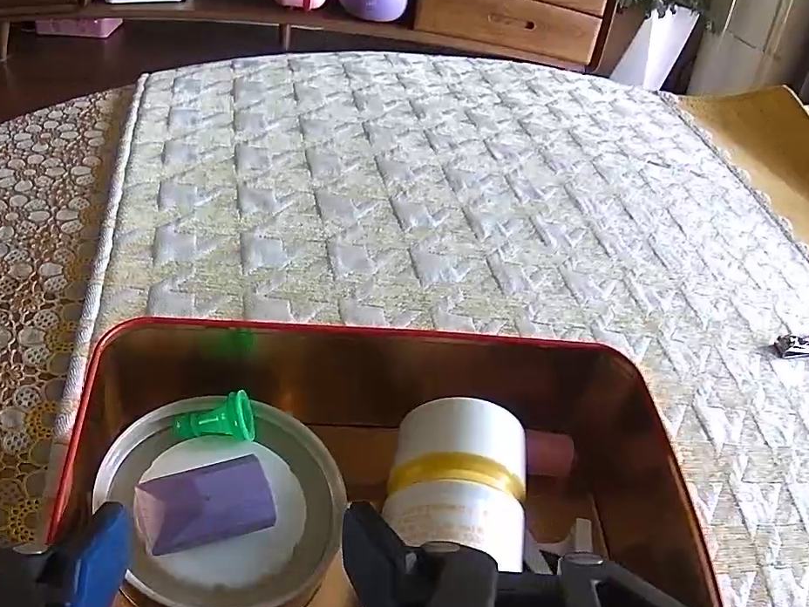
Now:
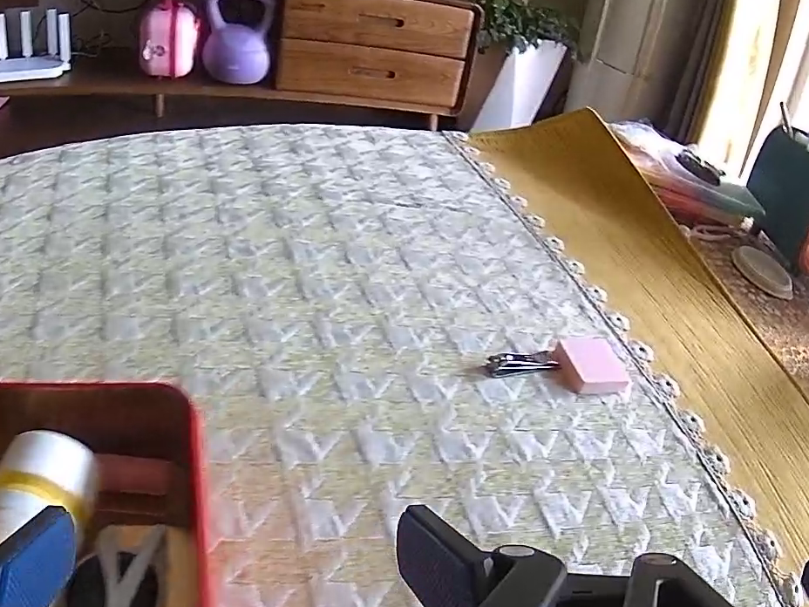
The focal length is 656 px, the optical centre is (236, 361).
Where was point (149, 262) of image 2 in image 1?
[437, 194]
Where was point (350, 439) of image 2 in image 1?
[694, 414]
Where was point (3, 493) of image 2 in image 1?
[443, 484]
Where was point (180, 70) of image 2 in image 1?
[314, 2]
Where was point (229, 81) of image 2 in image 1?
[365, 17]
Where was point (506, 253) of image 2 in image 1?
[752, 227]
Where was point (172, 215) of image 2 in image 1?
[441, 144]
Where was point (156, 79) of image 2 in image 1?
[287, 10]
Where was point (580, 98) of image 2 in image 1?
[709, 68]
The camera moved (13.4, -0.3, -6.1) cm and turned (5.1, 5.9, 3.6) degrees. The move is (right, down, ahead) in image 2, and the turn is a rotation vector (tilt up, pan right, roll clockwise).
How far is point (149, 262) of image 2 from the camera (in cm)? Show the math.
Same point in image 1: (437, 194)
Lens distortion: too large to triangulate
Estimated depth ≈ 44.1 cm
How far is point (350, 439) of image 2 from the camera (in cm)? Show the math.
Same point in image 1: (694, 414)
Lens distortion: too large to triangulate
Estimated depth ≈ 33.7 cm
